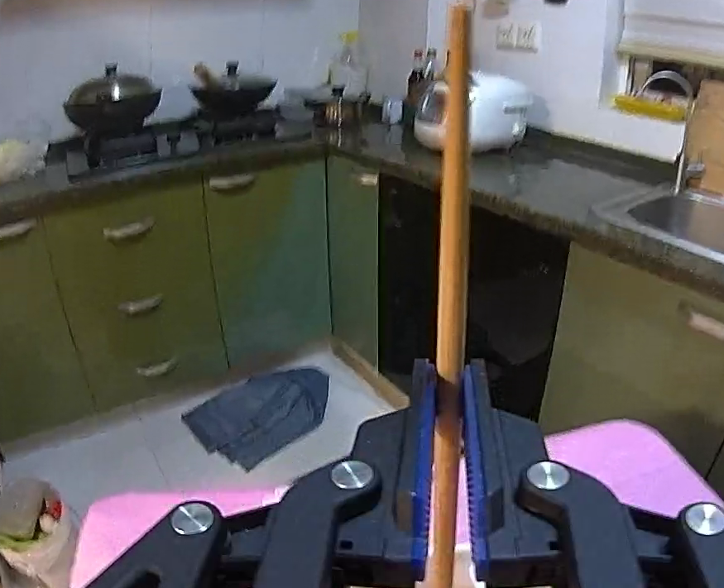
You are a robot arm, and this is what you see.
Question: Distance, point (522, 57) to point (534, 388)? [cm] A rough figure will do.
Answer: about 106 cm

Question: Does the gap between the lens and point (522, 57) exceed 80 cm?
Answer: yes

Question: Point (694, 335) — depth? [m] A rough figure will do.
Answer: about 0.69 m

